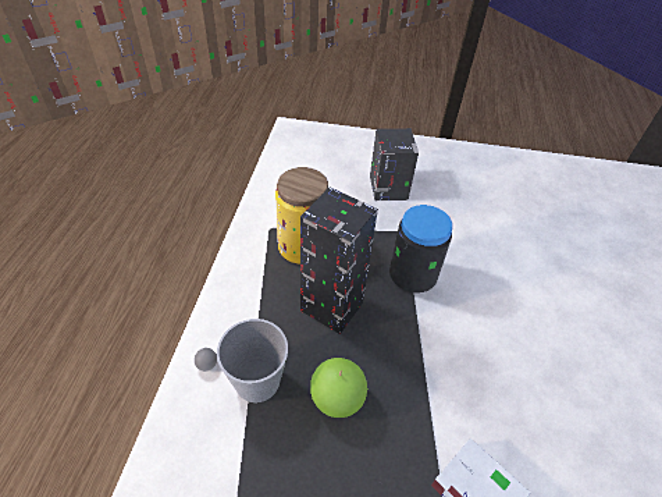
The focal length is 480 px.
Checking: how far is the box at (481,490) from the jar at (420,248)? Give it in mm.
309 millimetres
Give me the range from the camera to the box at (481,490). Give it in mm.
579 millimetres
Estimate depth: the jar at (420,248). Give it in mm.
704 millimetres
Check whether the distance from the camera to the spot at (392,151) exceeds 2000 millimetres. Write 1 for yes and 0 for no.
0
